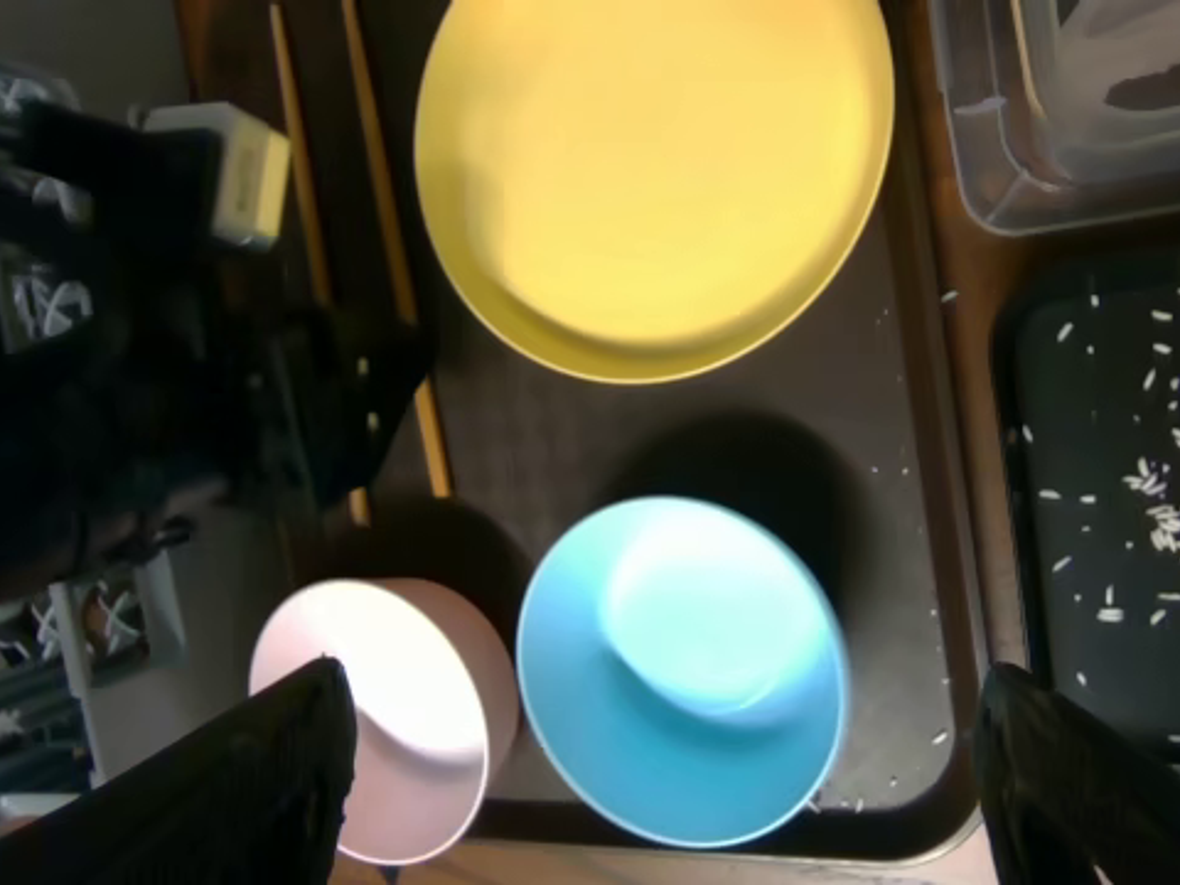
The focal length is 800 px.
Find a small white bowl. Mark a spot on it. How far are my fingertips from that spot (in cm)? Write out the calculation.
Where the fingertips would meet: pixel (652, 732), depth ~ 9.5 cm
Small white bowl: pixel (406, 701), depth ~ 36.7 cm
Forward = object depth - fingertip depth = 36.7 - 9.5 = 27.2 cm
Right of the fingertips ~ -11.4 cm
Down from the fingertips ~ 8.6 cm
Distance = sqrt(forward**2 + right**2 + down**2) = sqrt(27.2**2 + (-11.4)**2 + 8.6**2) = 30.7 cm
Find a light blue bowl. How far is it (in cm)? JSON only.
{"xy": [679, 635], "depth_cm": 31.9}
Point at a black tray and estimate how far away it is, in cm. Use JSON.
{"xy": [1161, 692], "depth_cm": 26.5}
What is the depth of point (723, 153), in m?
0.296
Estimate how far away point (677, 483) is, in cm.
31.6
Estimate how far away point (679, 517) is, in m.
0.296
